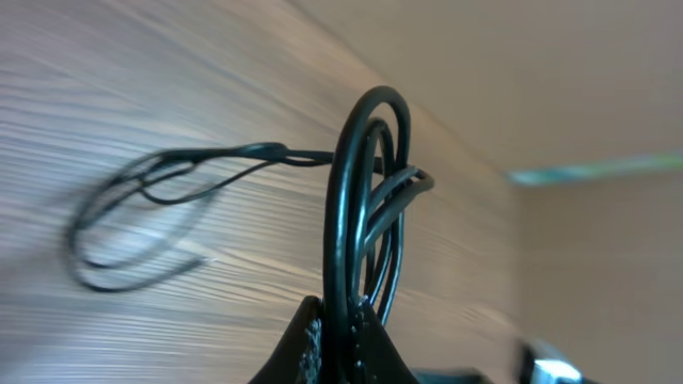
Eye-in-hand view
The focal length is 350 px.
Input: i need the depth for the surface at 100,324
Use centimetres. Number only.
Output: 31.4
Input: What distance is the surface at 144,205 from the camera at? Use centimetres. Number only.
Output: 35.2
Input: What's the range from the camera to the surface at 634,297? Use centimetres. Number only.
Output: 75.3
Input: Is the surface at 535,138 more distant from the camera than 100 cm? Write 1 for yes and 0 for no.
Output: 0
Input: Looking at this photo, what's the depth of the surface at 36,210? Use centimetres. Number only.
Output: 29.4
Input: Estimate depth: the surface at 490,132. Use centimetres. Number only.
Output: 79.6
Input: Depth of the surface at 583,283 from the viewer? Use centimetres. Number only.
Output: 82.9
